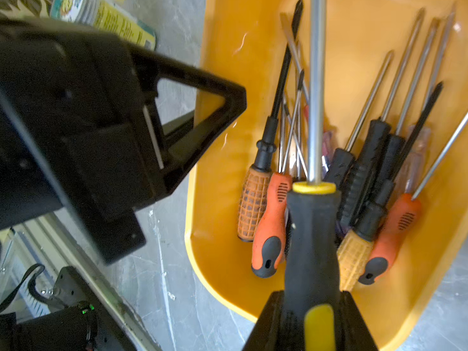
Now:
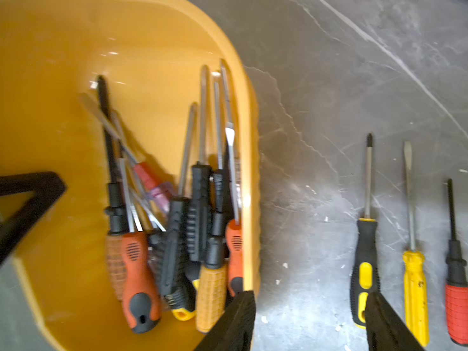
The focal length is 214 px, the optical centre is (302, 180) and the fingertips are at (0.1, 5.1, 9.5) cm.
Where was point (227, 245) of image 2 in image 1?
[385, 218]
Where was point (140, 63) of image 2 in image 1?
out of view
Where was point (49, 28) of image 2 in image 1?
out of view
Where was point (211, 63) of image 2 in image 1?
[436, 6]
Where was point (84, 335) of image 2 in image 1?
[217, 260]
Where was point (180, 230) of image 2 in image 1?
[341, 187]
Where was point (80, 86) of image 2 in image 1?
[284, 5]
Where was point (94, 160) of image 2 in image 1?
[260, 89]
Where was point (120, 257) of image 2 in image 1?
[262, 194]
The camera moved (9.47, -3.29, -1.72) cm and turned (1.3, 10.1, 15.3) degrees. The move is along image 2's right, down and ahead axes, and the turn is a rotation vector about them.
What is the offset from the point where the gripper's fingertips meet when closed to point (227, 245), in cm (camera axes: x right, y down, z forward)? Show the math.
Match in image 1: (385, 218)
Lens distortion: small
Corrected for the turn = (385, 218) rotated by (-1.3, -10.1, -15.3) degrees = (352, 204)
Parallax in x = 352 - 227 = 125 px
Pixels from centre = 352 - 302 = 50 px
Depth = (focal length × move right - pixels from centre × move ahead) / parallax = (214 × 9.47 - 50 × (-1.72)) / 125 = (2026.58 - (-86)) / 125 = 2112.58 / 125 = 16.9 cm
Right of the camera ≈ -6.0 cm
Down from the camera ≈ 4.8 cm
From the fingertips = (right, down, depth) - fingertips = (-6.0, 4.8, 16.9) - (0.1, 5.1, 9.5) = (-6.1, -0.3, 7.4) cm
Would closing now pinch that exact spot? no
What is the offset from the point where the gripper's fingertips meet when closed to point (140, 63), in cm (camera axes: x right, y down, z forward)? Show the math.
Match in image 1: out of view, so can't triangulate
Depth by eye ≈ 17.4 cm
Right of the camera ≈ -13.3 cm
Down from the camera ≈ -9.0 cm
From the fingertips = (right, down, depth) - fingertips = (-13.3, -9.0, 17.4) - (0.1, 5.1, 9.5) = (-13.4, -14.1, 7.9) cm
Would closing now pinch that exact spot? no
